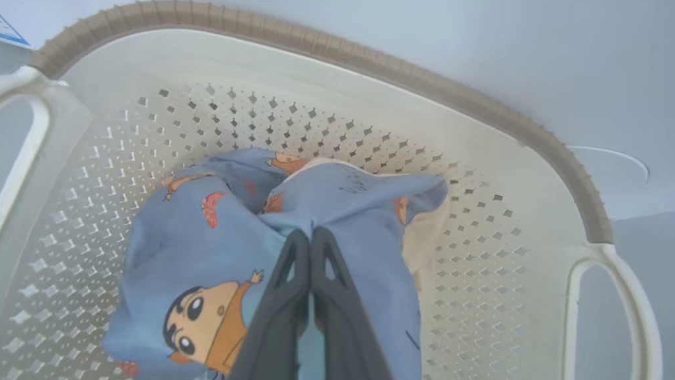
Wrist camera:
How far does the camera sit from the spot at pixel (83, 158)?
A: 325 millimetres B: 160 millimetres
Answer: B
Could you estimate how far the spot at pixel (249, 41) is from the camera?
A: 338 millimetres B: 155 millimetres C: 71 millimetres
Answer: B
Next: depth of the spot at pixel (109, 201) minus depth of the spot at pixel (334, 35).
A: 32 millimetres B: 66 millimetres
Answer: A
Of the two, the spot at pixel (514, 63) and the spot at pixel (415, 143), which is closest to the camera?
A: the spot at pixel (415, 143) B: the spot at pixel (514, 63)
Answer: B
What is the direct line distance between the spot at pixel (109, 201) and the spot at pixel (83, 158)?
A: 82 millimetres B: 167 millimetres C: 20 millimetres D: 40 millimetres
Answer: D
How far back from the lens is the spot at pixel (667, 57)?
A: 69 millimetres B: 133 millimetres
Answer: B
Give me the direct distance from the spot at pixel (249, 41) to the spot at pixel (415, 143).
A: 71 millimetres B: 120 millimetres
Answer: B
